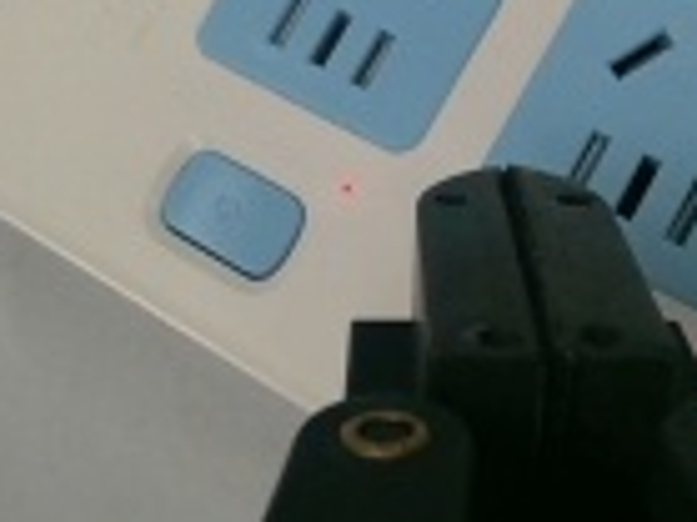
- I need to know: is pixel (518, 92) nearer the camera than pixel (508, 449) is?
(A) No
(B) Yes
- (A)
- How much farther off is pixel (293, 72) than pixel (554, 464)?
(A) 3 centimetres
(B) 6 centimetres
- (B)
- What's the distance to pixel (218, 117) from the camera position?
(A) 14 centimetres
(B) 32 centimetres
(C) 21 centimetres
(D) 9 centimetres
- (A)
